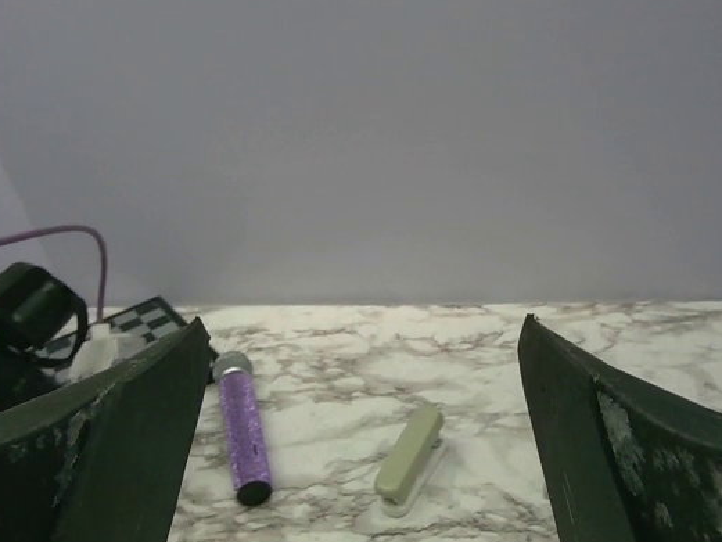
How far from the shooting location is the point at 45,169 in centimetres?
93.4

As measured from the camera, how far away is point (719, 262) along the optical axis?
68.6 centimetres

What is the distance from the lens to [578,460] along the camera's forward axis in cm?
10.4

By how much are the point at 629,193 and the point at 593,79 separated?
0.153 metres

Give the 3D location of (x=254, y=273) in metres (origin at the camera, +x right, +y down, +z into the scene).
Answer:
(-0.176, 0.005, 0.913)

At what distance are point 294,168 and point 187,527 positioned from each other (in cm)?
48.3

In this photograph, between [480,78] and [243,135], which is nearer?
[480,78]

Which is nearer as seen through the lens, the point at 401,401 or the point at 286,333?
the point at 401,401

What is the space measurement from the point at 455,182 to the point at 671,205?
0.909ft

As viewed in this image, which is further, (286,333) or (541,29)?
(286,333)

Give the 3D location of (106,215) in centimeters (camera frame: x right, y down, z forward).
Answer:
(-43.6, -9.5, 94.6)

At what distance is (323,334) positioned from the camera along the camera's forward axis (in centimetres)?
80.8

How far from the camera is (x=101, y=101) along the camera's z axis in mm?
838

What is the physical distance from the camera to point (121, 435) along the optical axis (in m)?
0.102

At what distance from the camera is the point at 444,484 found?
52.2 centimetres

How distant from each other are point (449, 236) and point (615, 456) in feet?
2.301

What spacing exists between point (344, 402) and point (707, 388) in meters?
0.404

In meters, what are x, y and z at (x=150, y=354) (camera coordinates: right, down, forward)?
(-0.047, 0.019, 0.123)

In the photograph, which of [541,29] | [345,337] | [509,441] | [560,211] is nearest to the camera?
[509,441]

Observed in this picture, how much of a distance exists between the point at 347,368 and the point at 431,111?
13.92 inches

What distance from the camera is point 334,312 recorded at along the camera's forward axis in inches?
33.97

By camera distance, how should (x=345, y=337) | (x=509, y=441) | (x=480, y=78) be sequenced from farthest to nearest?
(x=345, y=337)
(x=480, y=78)
(x=509, y=441)

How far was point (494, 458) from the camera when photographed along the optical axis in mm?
540
